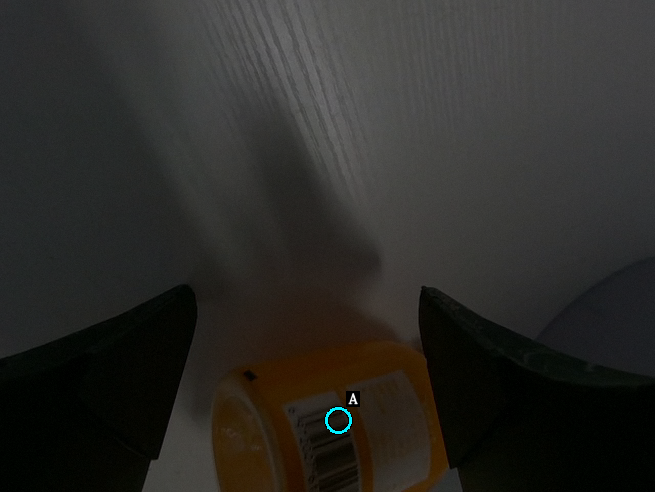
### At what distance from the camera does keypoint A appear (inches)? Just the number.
5.1

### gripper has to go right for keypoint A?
yes

